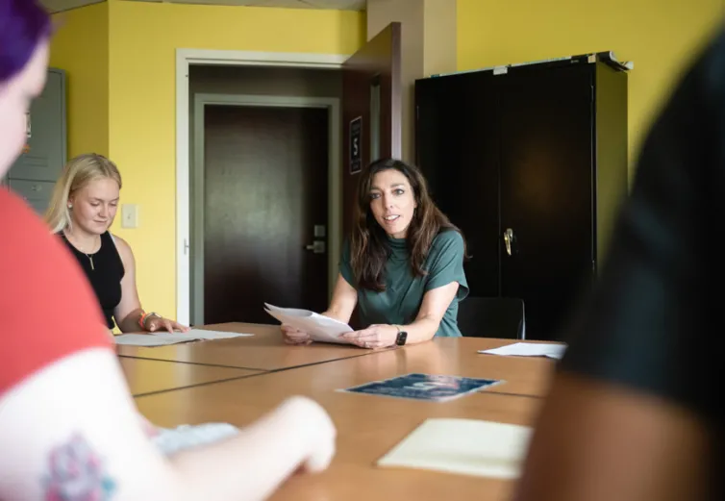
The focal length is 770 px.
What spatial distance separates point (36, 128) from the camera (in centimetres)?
473

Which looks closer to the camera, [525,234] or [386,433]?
[386,433]

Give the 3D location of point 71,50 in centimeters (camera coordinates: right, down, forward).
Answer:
(-184, -127, 487)

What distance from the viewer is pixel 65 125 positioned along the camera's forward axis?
4.85 m

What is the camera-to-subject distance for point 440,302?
2498mm

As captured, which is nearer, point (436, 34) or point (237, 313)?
point (436, 34)

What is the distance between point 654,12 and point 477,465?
12.9 ft

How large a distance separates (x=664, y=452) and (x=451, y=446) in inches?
29.5

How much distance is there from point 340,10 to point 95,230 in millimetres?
2723

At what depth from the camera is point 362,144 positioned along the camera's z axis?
4.64 m

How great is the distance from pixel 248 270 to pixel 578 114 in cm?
324

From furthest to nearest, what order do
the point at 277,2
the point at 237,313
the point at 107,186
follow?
the point at 237,313 > the point at 277,2 > the point at 107,186

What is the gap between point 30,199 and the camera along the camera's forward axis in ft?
15.4

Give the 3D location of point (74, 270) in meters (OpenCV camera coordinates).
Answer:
(-0.22, 0.02, 0.58)

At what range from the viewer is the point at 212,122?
6.16 m

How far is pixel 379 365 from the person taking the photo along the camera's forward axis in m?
1.75

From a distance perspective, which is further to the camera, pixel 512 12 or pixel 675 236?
pixel 512 12

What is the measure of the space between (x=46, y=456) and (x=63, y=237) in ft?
7.85

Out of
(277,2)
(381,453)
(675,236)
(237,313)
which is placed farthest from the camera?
(237,313)

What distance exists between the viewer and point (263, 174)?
6.18m

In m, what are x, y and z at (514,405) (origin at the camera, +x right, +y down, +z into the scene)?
(0.25, 0.26, 1.28)

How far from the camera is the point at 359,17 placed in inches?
195

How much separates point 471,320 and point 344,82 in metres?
2.53
